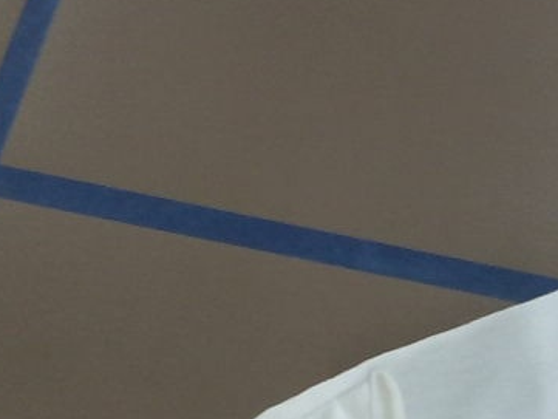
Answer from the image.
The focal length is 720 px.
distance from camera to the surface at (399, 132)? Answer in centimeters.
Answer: ~21.8 centimeters
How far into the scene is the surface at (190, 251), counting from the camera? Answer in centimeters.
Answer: ~20.5 centimeters
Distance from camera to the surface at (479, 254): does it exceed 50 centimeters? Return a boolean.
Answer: false
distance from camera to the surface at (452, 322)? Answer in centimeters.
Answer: ~20.0 centimeters
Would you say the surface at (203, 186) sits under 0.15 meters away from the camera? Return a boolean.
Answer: false
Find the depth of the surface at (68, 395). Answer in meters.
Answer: ~0.191 meters
